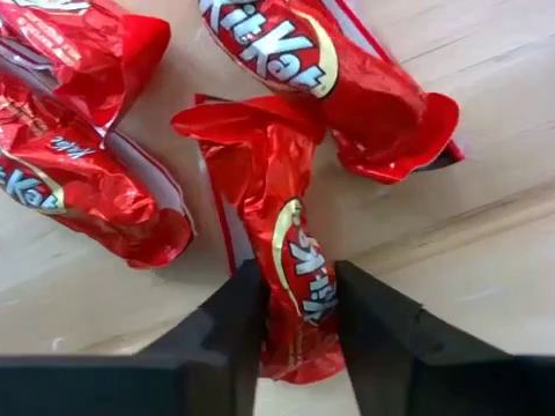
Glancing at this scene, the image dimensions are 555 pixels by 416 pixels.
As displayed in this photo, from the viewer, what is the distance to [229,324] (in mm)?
68

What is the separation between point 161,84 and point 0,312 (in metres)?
0.105

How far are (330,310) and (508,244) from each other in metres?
0.052

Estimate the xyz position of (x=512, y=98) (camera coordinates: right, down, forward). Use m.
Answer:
(0.057, -0.027, 0.093)

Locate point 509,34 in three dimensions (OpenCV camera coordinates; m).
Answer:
(0.055, -0.041, 0.090)

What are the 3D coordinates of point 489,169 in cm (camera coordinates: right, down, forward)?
(5.4, -1.0, 9.8)

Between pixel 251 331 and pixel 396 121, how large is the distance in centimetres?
5.3

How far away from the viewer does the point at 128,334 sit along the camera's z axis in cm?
12.6

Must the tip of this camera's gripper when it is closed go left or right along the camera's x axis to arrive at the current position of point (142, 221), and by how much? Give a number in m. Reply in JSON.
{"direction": "left", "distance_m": 0.040}

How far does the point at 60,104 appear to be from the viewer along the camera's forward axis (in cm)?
9.6

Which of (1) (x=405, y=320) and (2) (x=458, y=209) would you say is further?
(2) (x=458, y=209)

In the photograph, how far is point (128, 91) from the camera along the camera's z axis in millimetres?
86

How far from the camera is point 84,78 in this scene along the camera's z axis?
0.081 meters

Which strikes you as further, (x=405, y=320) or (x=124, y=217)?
(x=124, y=217)

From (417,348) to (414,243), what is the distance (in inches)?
1.90

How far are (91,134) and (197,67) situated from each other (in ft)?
0.109

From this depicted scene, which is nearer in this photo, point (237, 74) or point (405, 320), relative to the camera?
point (405, 320)

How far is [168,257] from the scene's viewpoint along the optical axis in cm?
10.1

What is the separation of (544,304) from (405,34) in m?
0.081

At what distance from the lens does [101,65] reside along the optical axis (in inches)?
3.21

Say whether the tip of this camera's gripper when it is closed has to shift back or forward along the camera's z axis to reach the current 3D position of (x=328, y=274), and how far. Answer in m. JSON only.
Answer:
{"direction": "back", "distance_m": 0.019}

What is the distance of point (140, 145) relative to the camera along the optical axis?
0.360 feet

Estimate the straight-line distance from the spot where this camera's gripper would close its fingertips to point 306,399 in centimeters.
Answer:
4.4

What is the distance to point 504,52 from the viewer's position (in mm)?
91

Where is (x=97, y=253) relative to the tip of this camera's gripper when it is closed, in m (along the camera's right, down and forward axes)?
(-0.066, -0.005, 0.011)
